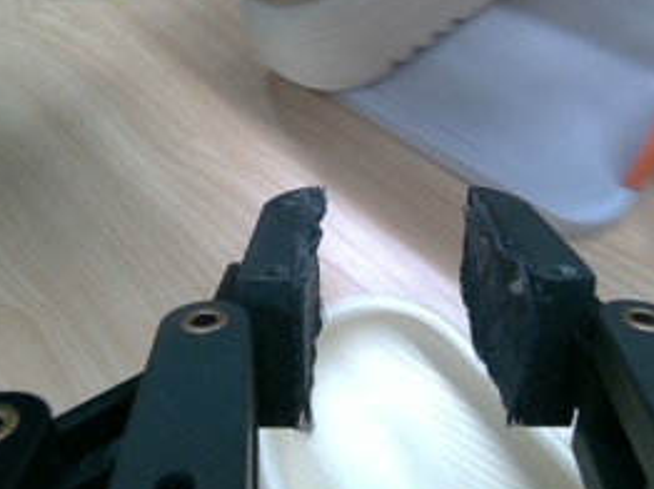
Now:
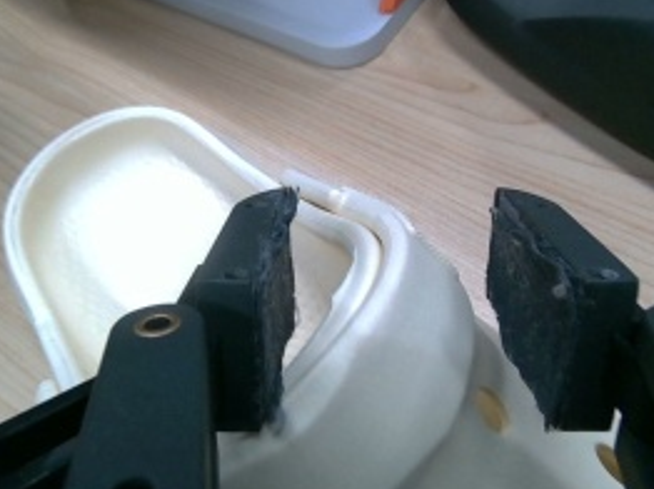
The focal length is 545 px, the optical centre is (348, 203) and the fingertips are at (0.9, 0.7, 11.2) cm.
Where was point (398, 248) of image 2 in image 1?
out of view
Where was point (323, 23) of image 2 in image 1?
[549, 185]
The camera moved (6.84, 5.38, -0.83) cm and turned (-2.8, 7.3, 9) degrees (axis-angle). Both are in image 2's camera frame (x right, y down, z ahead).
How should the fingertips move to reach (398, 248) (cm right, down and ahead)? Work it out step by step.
Same point in image 1: out of view, so can't triangulate
Depth ~ 11.4 cm
Right of the camera = (x - centre x) * depth / focal length = (398 - 348) * 11.4 / 545 = 1.0 cm
Down from the camera = (y - centre y) * depth / focal length = (248 - 203) * 11.4 / 545 = 0.9 cm
Offset = (right, down, depth) - fingertips = (1.0, 0.9, 11.4) - (0.9, 0.7, 11.2) = (0.1, 0.2, 0.2) cm
Would the fingertips close on that exact spot? yes
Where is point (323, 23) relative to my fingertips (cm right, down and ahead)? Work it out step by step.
Same point in image 1: (549, 185)
Lens distortion: small
With the camera's turn undone = (549, 185) rotated by (2.8, -7.3, -9) degrees = (467, 135)
Disparity in x = 467 - 323 = 144 px
Pixels from centre = 467 - 348 = 119 px
Depth = (focal length * move right - pixels from centre * move ahead) / disparity = (545 * 6.84 - 119 * (-0.83)) / 144 = (3727.8 - (-98.77)) / 144 = 3826.57 / 144 = 26.6 cm
Right of the camera = (x - centre x) * depth / focal length = (323 - 348) * 26.6 / 545 = -1.2 cm
Down from the camera = (y - centre y) * depth / focal length = (23 - 203) * 26.6 / 545 = -8.8 cm
Offset = (right, down, depth) - fingertips = (-1.2, -8.8, 26.6) - (0.9, 0.7, 11.2) = (-2.1, -9.5, 15.4) cm
Would the fingertips close on that exact spot? no
